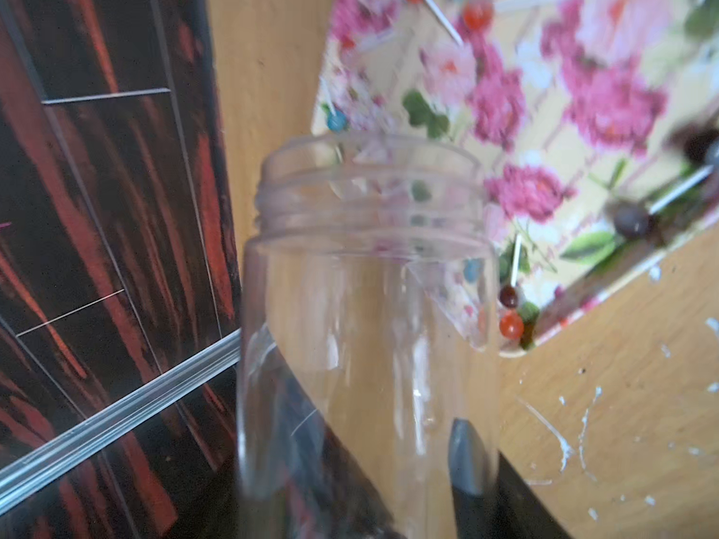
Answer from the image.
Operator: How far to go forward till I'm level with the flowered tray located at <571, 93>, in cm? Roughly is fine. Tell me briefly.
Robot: 9 centimeters forward.
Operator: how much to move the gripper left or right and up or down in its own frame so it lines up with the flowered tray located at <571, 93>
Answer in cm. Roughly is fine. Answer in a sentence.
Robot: In the gripper's own frame, pointing the fingers straight at the flowered tray located at <571, 93> calls for a shift of 9 centimeters right and 8 centimeters up.
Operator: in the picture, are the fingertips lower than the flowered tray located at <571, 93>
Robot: Yes.
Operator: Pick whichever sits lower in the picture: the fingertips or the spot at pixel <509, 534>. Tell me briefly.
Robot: The spot at pixel <509, 534> is lower in the picture.
